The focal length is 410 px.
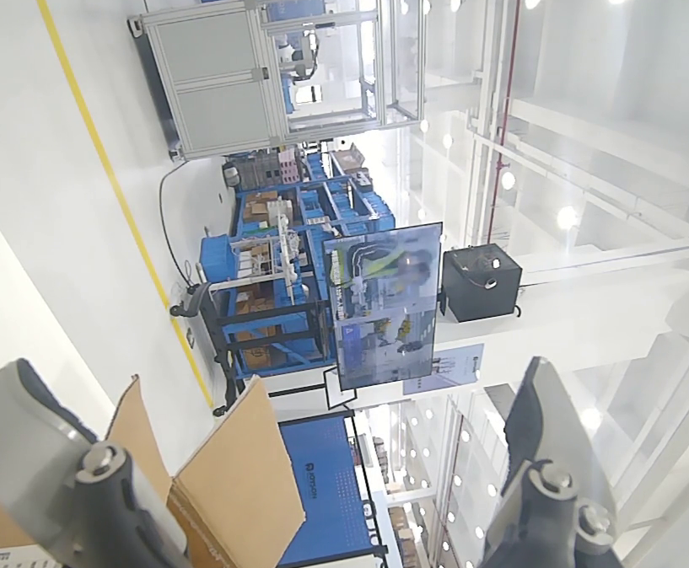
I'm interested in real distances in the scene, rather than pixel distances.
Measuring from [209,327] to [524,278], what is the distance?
3.21 meters

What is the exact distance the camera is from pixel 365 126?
3.56m

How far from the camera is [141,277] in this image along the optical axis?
221.5 centimetres

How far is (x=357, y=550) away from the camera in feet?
9.85

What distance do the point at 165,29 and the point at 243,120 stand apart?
0.75 m

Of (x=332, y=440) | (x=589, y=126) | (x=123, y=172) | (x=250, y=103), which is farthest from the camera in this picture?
(x=589, y=126)

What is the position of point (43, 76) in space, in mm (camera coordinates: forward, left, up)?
(1652, 1209, 841)

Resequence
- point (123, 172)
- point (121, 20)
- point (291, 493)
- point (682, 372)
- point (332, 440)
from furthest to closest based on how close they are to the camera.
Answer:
point (682, 372)
point (332, 440)
point (121, 20)
point (123, 172)
point (291, 493)

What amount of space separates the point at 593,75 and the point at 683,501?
691.1 centimetres

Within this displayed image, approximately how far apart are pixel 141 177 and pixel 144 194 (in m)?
0.10

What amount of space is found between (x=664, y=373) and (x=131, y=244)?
22.486 feet

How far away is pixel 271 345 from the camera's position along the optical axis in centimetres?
331.3

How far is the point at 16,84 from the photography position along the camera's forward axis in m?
1.46

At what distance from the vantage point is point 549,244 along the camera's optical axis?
7.03 meters

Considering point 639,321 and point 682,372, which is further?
point 682,372

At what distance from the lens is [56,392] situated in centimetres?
40.6

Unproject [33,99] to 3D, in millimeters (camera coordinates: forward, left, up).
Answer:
(1547, 1178, 707)

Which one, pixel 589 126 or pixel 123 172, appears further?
pixel 589 126

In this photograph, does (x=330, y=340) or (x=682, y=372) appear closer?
(x=330, y=340)

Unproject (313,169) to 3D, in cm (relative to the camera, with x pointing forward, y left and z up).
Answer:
(678.3, 50.3, 181.2)

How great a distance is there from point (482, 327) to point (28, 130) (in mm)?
3691

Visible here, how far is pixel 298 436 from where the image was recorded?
3903mm

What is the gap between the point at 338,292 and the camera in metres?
2.85
